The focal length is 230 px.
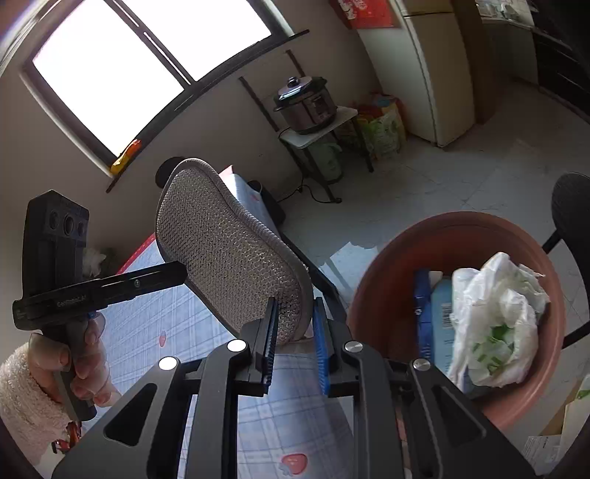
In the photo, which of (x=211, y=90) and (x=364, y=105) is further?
(x=364, y=105)

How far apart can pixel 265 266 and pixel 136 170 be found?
1393 mm

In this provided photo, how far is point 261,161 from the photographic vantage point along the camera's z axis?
140.3 centimetres

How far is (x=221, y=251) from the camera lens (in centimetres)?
15.3

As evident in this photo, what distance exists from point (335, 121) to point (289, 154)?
0.489 m

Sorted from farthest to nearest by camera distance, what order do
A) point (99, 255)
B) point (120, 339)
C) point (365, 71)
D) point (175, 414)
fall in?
point (365, 71) → point (99, 255) → point (120, 339) → point (175, 414)

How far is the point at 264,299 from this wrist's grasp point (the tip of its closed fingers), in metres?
0.024

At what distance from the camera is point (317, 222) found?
1.307 m

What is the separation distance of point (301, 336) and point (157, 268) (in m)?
0.116

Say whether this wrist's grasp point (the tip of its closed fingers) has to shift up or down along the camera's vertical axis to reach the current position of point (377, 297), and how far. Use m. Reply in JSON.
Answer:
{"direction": "down", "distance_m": 0.026}

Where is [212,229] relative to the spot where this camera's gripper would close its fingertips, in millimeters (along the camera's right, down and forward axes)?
(-59, -48, 25)

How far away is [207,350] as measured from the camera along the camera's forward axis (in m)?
0.263

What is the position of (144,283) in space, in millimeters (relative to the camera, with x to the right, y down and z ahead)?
(-109, 28, 138)

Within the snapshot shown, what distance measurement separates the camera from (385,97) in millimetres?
1160

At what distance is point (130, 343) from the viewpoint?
37.5cm

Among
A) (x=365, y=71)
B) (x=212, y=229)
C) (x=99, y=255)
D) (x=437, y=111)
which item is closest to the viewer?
(x=212, y=229)

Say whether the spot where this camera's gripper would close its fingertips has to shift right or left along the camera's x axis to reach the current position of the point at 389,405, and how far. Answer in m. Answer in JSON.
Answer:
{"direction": "right", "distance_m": 0.027}

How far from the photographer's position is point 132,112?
952 mm

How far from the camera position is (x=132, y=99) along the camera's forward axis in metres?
0.902

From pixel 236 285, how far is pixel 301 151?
1307 millimetres

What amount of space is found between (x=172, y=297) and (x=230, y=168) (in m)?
0.335

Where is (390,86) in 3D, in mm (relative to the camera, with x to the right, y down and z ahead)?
(619, -1016, 1081)

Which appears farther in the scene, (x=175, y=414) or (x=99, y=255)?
(x=99, y=255)

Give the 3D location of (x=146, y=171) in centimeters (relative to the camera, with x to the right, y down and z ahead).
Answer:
(-88.5, -44.4, 110.6)

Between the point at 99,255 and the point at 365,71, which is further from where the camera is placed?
the point at 365,71

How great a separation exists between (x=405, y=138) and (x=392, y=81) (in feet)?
1.330

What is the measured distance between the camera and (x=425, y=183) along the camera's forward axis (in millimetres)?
1070
